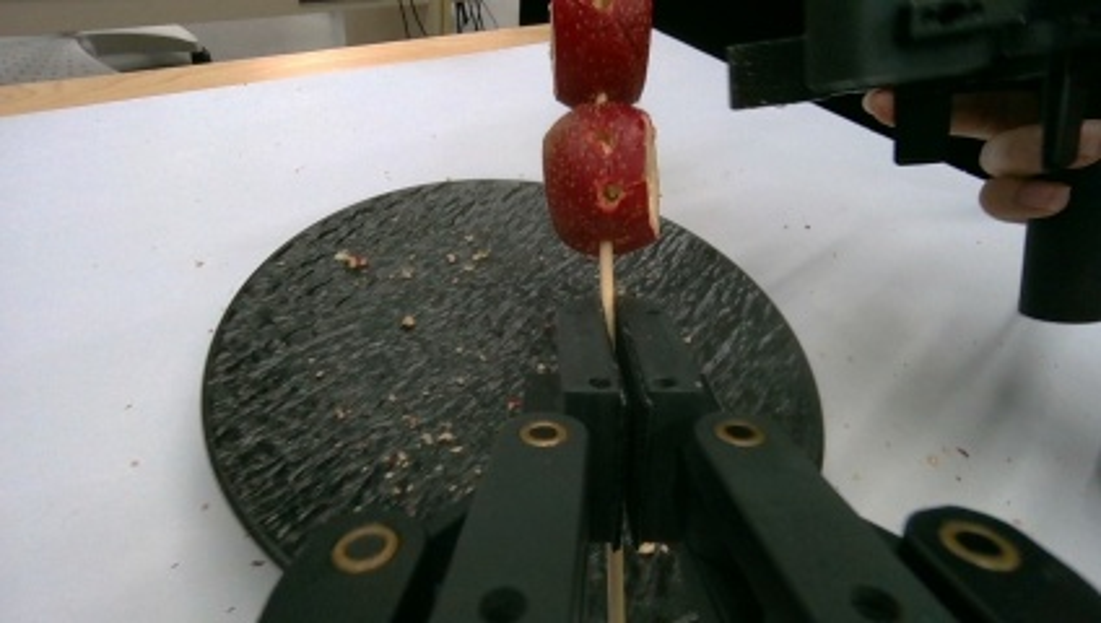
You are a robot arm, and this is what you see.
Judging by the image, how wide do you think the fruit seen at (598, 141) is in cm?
Approx. 2.0 cm.

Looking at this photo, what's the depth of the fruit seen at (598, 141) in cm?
Approx. 9.8 cm.

